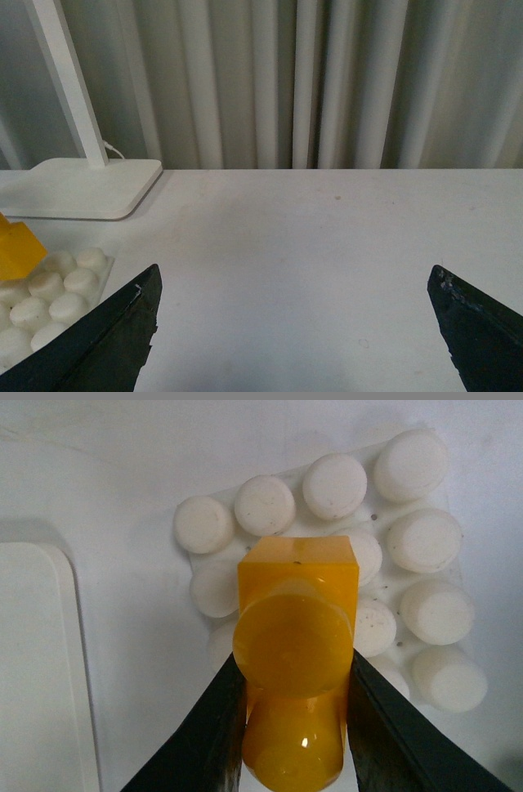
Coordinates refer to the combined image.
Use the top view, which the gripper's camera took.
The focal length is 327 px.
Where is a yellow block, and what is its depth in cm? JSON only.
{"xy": [16, 245], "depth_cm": 25.3}
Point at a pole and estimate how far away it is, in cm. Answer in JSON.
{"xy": [66, 81], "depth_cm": 46.2}
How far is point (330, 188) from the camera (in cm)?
49.9
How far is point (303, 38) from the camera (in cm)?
47.1
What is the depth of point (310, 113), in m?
0.534
